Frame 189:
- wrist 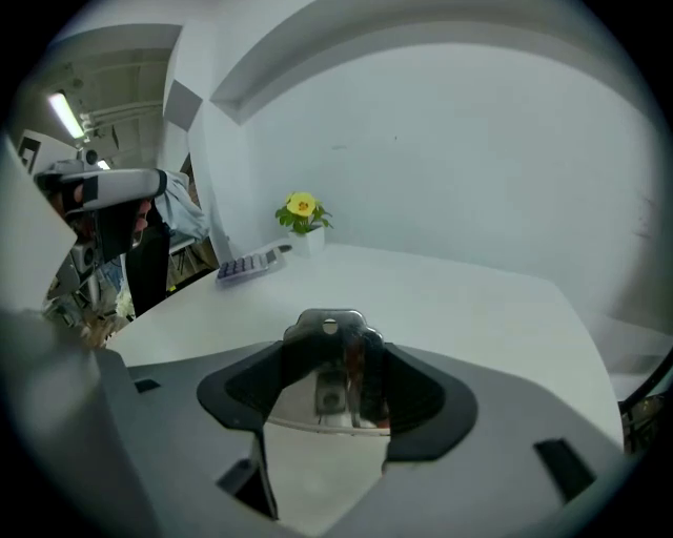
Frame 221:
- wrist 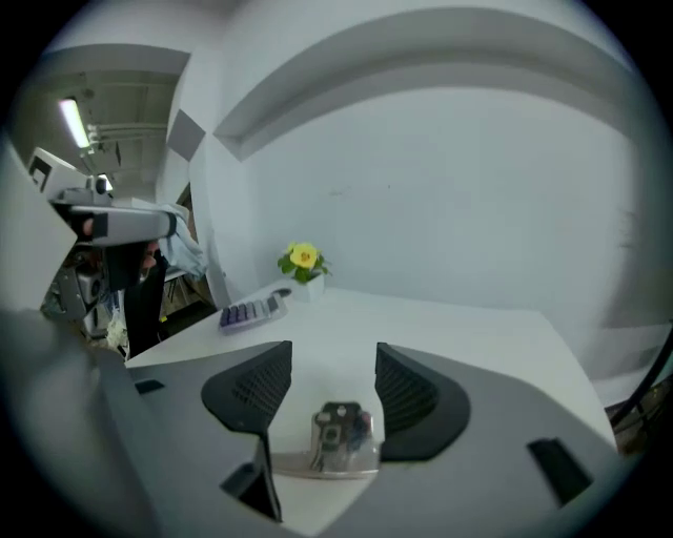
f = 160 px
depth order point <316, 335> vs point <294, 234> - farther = Point <294, 234>
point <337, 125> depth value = 421 millimeters
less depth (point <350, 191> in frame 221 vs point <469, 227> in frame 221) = Point <469, 227> in frame 221
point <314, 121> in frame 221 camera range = 450 millimeters
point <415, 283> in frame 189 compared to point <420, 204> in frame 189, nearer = Point <415, 283> in frame 189
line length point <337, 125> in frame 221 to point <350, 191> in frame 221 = 234 millimeters
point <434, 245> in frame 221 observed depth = 409 millimeters
